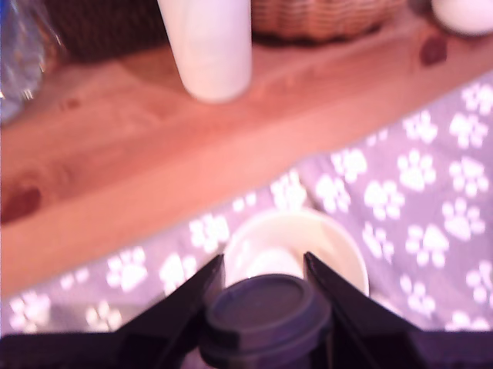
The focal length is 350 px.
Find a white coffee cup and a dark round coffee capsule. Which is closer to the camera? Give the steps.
White coffee cup: at (343, 250), depth ~ 21.3 cm
Dark round coffee capsule: at (266, 317), depth ~ 8.2 cm
Comparison: 8.2 < 21.3
Answer: dark round coffee capsule
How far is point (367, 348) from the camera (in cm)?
7.3
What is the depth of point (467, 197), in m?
0.284
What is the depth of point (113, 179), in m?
0.308
